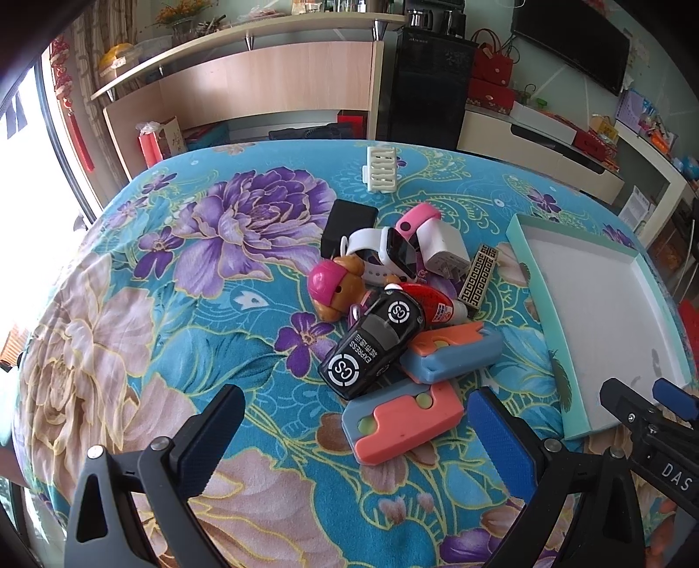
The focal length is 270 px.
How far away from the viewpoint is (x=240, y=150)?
35.7 cm

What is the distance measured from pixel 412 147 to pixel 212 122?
142.6cm

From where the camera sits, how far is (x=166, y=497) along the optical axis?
0.041 metres

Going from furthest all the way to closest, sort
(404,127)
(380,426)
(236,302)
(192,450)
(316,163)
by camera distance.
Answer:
(404,127)
(316,163)
(236,302)
(380,426)
(192,450)

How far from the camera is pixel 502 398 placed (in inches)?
6.47

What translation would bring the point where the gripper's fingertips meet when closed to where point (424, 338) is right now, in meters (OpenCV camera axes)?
(0.043, -0.016, 0.028)

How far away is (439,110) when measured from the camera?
93.1 cm

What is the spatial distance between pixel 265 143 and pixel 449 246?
0.364 m

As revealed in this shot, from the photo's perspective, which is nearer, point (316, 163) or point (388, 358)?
point (388, 358)

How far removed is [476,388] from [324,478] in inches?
4.67

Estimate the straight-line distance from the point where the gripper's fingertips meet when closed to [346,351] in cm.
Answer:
1.8

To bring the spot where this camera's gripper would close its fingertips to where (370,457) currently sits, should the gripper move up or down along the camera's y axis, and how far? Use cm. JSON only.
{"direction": "down", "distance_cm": 4.5}

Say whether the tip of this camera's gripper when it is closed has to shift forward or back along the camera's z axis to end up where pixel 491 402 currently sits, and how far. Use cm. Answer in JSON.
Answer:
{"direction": "back", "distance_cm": 4.0}

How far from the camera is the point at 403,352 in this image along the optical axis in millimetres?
152

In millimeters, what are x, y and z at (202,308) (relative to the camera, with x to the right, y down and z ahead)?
(-126, 0, 196)

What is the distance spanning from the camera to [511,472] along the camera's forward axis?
0.065 metres

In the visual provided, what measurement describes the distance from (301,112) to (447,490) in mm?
1724

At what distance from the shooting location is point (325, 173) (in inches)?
12.16

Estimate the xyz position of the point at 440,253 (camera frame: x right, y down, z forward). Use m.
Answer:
(0.068, -0.044, 0.205)

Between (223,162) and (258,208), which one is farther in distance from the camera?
(223,162)

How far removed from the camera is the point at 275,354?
0.178 meters

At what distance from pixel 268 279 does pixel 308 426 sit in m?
0.124

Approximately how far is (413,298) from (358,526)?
13.9 centimetres

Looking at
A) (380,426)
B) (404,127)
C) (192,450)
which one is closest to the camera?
(192,450)

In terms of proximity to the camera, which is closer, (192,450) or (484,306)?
(192,450)

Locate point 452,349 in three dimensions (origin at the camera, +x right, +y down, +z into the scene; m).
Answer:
(0.058, 0.024, 0.151)

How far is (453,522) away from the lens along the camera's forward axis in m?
0.117
